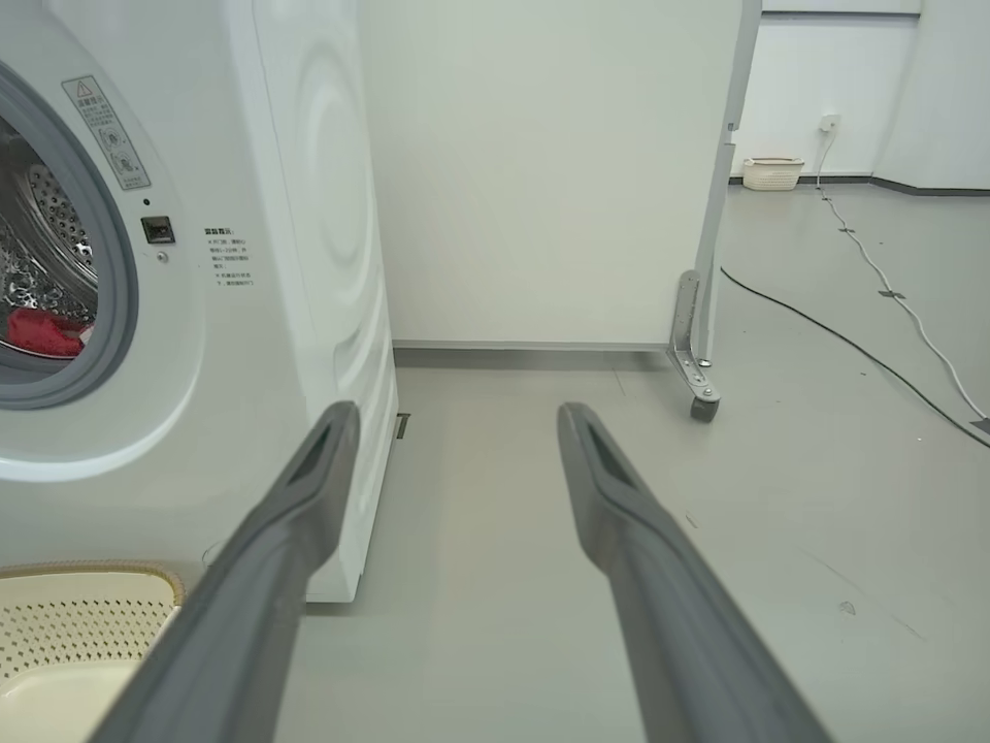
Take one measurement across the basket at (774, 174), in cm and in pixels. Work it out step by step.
True size ≈ 29.7 cm
Opposite edges: (744, 174), (799, 174)
Size in pixels = 799 − 744 = 55 px
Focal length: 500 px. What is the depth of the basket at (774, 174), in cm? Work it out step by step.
Distance = focal length × true size / size in pixels = 500 × 29.7 / 55 = 270.0 cm
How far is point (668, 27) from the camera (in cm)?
72.9
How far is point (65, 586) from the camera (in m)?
0.497
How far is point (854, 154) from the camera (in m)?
2.598
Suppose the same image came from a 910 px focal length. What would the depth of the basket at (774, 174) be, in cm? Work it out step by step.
Distance = focal length × true size / size in pixels = 910 × 29.7 / 55 = 491.4 cm
